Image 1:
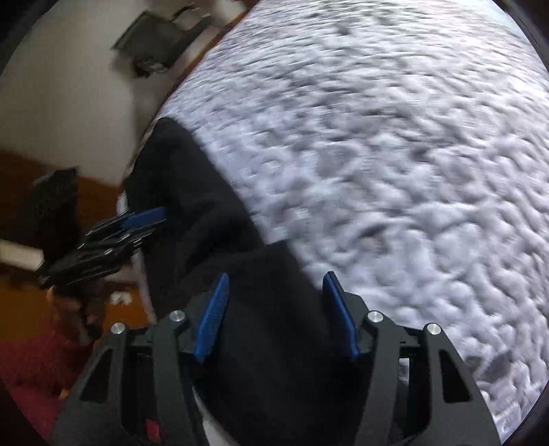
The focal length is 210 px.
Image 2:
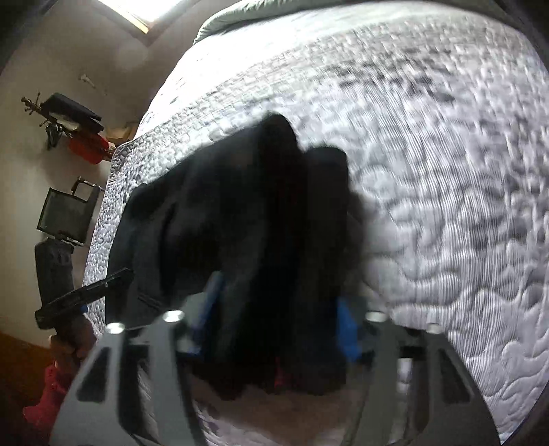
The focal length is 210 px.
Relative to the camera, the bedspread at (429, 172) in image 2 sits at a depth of 4 inches.
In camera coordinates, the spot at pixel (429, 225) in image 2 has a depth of 4 inches.
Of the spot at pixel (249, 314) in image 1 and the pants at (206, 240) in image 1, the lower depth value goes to the spot at pixel (249, 314) in image 1.
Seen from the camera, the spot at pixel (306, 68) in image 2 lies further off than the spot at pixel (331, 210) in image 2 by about 5 inches.
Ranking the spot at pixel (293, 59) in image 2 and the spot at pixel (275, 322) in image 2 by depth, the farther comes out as the spot at pixel (293, 59) in image 2.
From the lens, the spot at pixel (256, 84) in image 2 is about 12 inches away.
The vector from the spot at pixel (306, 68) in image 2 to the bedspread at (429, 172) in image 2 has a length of 10 inches.
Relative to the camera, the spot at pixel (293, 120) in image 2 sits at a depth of 8 inches.
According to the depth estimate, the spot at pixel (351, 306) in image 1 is 3 inches from the camera.
